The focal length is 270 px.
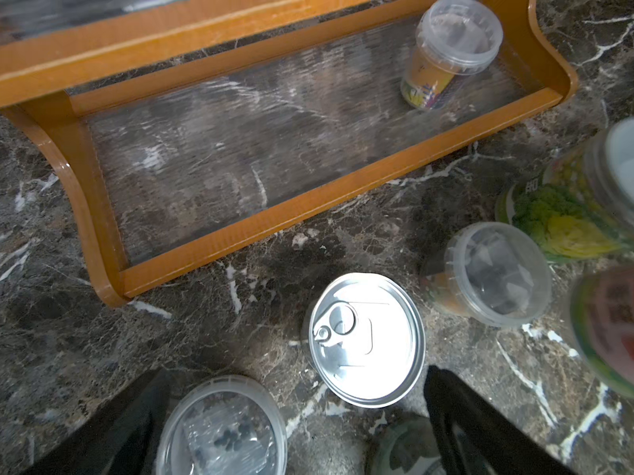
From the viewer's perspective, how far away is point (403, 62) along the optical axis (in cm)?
32.5

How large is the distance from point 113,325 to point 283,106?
0.248 meters

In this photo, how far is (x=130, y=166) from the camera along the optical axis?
23.9 cm

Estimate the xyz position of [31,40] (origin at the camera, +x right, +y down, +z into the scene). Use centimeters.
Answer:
(-10.3, -6.7, 8.6)

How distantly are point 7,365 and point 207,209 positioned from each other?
0.182 m

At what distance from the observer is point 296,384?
21.4 centimetres

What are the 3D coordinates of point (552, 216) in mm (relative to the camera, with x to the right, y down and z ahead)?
(189, -16, 230)

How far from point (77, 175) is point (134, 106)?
0.351 feet

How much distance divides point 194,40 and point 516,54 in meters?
0.388

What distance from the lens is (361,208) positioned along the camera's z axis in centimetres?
26.5

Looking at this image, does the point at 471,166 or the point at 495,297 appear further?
the point at 471,166

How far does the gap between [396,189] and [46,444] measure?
342mm

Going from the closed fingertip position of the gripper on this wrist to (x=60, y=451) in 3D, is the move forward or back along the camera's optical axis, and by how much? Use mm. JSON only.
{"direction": "back", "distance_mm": 40}

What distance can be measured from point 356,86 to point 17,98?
0.291m

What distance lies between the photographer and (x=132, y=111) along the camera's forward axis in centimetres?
25.4

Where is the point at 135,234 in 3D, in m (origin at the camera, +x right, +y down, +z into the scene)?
(-0.161, -0.003, 0.223)

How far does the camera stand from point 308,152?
272 mm

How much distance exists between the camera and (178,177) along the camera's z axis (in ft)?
0.800

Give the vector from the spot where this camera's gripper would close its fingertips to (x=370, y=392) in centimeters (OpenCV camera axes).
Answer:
(3.9, 4.0, 7.0)

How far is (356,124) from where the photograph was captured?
0.291m

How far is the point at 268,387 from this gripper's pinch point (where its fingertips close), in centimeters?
13.3

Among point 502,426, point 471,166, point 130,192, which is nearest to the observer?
point 502,426

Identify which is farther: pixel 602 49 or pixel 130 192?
pixel 602 49

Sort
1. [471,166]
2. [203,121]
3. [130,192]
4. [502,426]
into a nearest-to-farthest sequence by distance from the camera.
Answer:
[502,426] < [130,192] < [203,121] < [471,166]

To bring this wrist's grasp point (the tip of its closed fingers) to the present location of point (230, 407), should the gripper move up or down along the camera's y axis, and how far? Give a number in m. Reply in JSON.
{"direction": "down", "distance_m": 0.042}

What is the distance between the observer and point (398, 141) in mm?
292

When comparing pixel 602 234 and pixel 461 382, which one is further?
pixel 602 234
